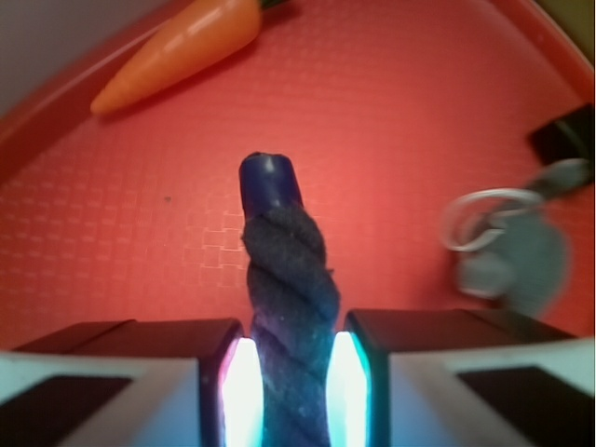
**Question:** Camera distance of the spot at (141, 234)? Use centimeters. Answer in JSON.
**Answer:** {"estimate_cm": 15.2}

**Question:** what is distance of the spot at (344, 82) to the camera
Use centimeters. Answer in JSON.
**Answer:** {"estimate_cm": 17.5}

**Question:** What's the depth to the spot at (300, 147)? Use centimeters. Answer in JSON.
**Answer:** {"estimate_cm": 16.5}

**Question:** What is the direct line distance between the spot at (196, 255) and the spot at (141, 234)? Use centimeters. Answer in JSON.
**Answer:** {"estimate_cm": 3.0}

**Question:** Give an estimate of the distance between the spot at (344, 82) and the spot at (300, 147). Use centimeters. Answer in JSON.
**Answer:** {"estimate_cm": 5.0}

